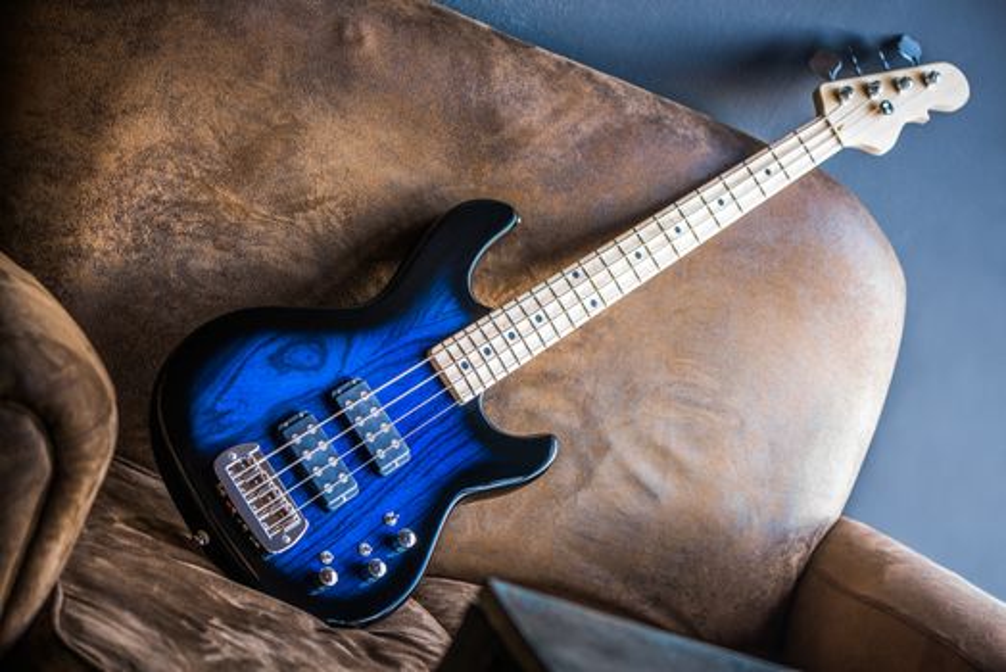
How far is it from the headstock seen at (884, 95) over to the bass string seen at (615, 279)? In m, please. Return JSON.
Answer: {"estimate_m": 0.476}
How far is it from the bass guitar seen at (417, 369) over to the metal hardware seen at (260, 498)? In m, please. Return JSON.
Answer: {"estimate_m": 0.243}
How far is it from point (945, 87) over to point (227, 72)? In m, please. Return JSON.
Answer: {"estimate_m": 0.962}
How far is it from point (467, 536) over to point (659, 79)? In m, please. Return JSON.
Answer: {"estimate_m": 0.673}
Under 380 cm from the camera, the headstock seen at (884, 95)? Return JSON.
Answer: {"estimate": true}
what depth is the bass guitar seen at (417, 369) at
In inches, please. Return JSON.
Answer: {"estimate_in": 75.3}
